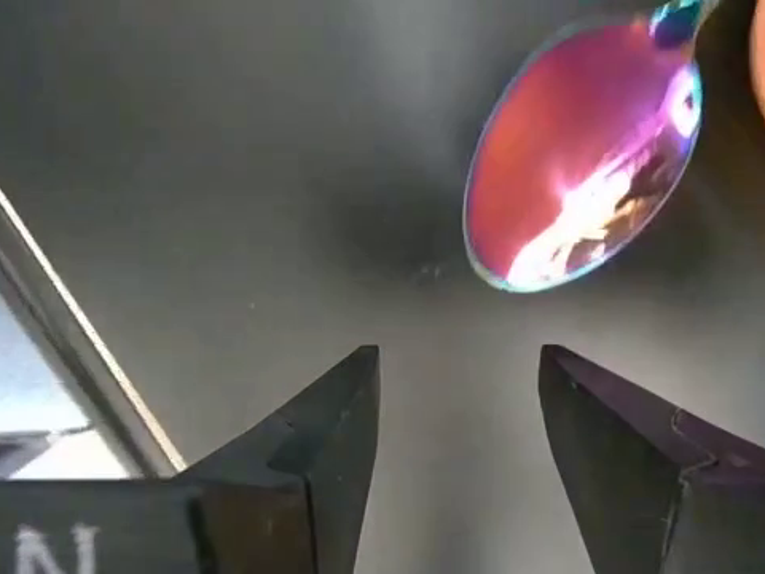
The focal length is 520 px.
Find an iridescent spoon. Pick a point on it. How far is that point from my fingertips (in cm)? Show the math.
Where the fingertips would meet: pixel (472, 369), depth ≈ 10.9 cm
Iridescent spoon: pixel (585, 177), depth ≈ 9.4 cm
Ahead = object depth - fingertip depth = 9.4 - 10.9 = -1.5 cm
Right of the fingertips ≈ 1.9 cm
Down from the fingertips ≈ -3.7 cm
Straight-line distance = √(ahead² + right² + down²) = √((-1.5)² + 1.9² + (-3.7)²) = 4.4 cm
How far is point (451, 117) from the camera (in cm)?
12.8
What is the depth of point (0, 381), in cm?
18.1
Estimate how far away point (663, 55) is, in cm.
8.7
